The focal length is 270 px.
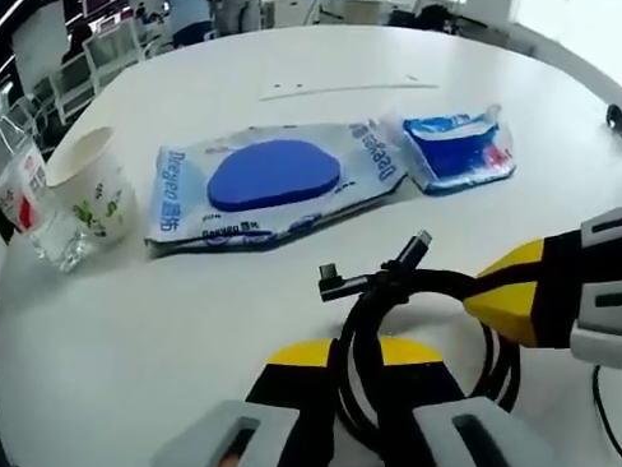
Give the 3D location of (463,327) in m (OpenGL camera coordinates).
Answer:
(0.096, -0.062, -0.146)

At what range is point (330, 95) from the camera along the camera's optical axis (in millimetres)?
337

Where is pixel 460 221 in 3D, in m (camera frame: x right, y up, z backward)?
(0.122, 0.009, -0.197)

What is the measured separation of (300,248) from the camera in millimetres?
189

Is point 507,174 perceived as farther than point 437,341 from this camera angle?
Yes

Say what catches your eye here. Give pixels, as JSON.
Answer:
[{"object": "coiled black cable", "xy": [422, 331]}]

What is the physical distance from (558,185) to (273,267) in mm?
342

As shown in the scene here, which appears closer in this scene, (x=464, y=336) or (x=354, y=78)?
(x=464, y=336)

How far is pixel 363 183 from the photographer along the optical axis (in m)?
0.21

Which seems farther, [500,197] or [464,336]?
[500,197]

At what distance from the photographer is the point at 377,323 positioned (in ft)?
0.44

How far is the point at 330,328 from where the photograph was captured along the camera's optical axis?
154 millimetres

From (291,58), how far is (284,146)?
1.141 feet

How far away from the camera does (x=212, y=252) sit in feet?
0.62

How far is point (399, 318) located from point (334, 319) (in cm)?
4.0

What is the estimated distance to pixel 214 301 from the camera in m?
0.17

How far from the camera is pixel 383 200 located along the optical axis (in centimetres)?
21.3

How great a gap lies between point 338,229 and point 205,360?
129 millimetres
